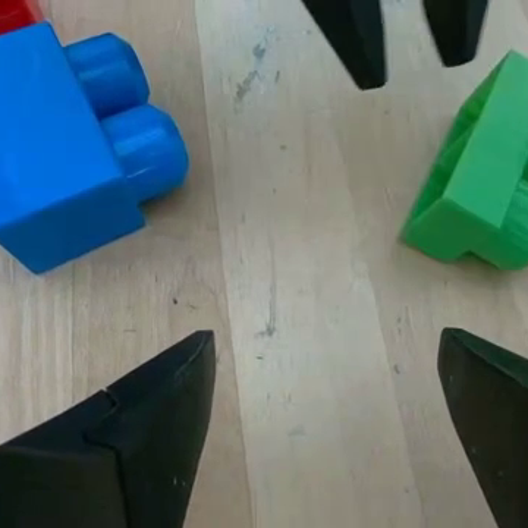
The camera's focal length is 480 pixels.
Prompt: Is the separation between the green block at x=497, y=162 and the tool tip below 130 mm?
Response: Yep.

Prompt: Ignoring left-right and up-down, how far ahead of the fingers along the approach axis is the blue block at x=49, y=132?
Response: 42 mm.

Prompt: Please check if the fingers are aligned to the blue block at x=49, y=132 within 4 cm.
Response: Nope.

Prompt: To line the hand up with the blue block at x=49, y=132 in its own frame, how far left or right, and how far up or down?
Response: Left: 75 mm / up: 44 mm.

